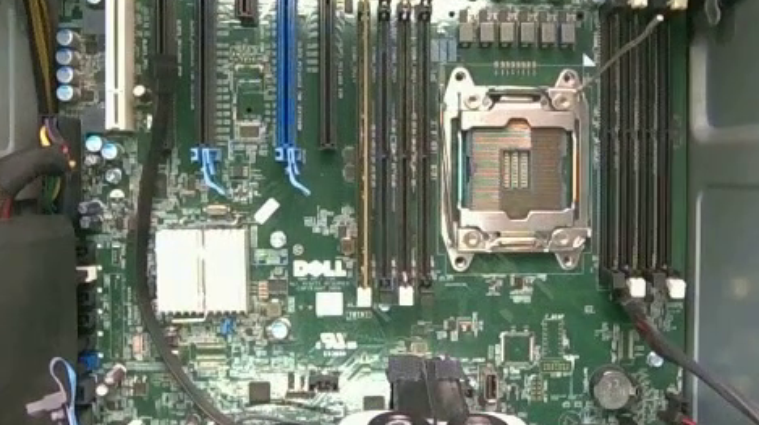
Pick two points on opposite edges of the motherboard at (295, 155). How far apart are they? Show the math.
True size: about 30.5 cm
Edge pixels: (83, 160), (683, 147)
Size in pixels = sqrt((683 - 83)^2 + (160 - 147)^2) = 600 px
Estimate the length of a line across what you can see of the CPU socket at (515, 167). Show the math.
True size: about 8.5 cm
Edge pixels: (515, 86), (515, 252)
Size in pixels = 252 - 86 = 166 px
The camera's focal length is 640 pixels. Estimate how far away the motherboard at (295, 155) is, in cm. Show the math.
Distance from the camera = focal length * true size / size in pixels = 640 * 30.5 / 600 = 32.5 cm
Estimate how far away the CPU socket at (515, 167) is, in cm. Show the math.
Distance from the camera = focal length * true size / size in pixels = 640 * 8.5 / 166 = 32.8 cm
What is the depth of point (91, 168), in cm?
32.1
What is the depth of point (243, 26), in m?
0.324
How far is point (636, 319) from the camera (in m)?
0.311
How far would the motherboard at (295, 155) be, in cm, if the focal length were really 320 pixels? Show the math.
Distance from the camera = focal length * true size / size in pixels = 320 * 30.5 / 600 = 16.3 cm
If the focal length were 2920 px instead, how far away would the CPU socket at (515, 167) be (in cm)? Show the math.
Distance from the camera = focal length * true size / size in pixels = 2920 * 8.5 / 166 = 149.5 cm
